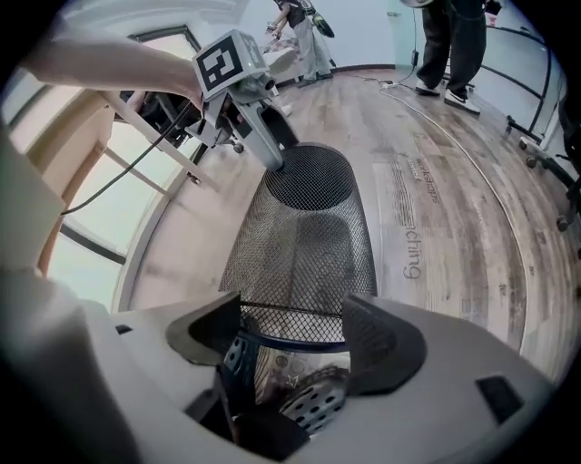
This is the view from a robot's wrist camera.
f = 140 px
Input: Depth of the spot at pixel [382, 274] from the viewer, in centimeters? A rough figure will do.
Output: 26 cm
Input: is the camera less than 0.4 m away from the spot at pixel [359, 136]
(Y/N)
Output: N
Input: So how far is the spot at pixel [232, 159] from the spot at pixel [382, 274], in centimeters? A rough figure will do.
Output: 97 cm
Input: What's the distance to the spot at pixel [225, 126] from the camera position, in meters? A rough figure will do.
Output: 0.16 m
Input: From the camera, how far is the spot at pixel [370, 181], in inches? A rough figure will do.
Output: 15 in
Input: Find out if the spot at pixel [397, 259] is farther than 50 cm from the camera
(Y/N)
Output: N
